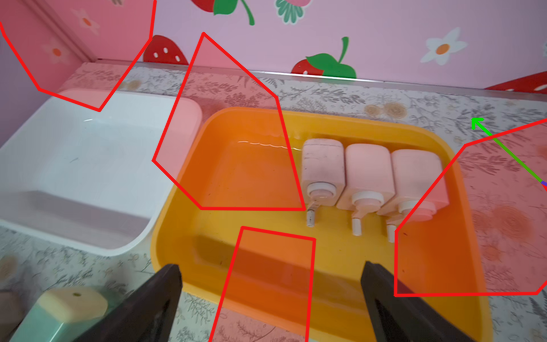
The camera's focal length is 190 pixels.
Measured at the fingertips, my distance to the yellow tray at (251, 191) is 231 millimeters.
